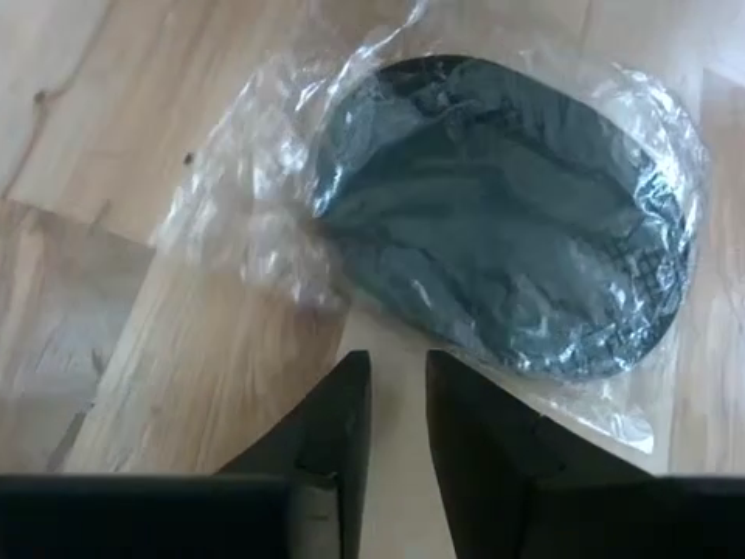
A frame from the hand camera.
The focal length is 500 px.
**Suppose the planner mirrors the frame horizontally. Which side, right or left, holds the black disc?
A) right
B) left**
B

**Sorting the image centre and the black disc by x ascending, which comes first, the centre or the object?
A) the object
B) the centre**
B

